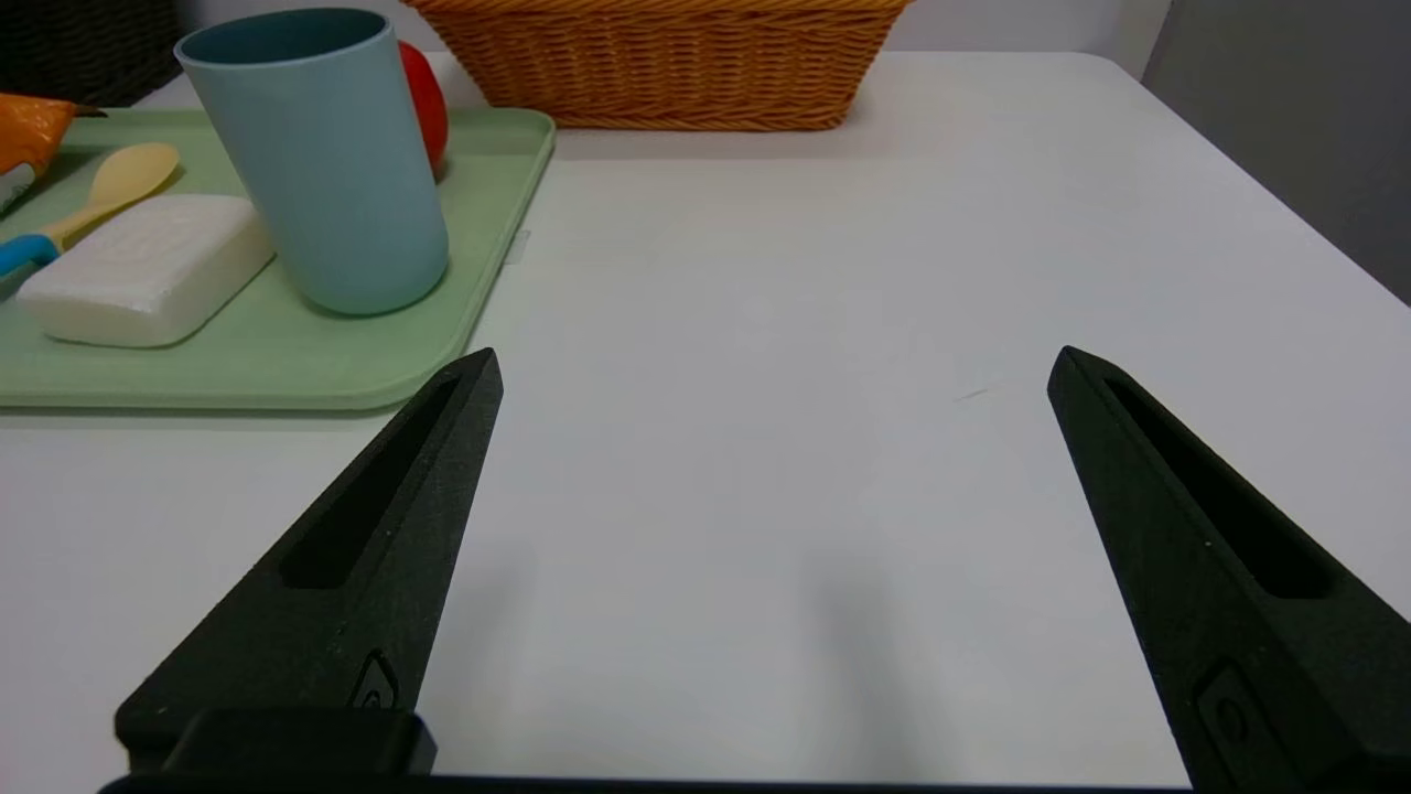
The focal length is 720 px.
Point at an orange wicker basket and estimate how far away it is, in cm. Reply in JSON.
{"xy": [639, 64], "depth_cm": 40.9}
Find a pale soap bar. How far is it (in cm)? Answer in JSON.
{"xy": [154, 271], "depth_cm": 27.6}
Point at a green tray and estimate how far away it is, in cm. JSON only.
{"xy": [281, 356], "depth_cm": 27.8}
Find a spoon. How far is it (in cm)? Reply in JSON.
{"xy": [139, 167], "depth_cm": 38.8}
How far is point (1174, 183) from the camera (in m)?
0.378
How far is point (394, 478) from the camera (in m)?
0.091
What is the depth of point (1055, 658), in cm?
18.7
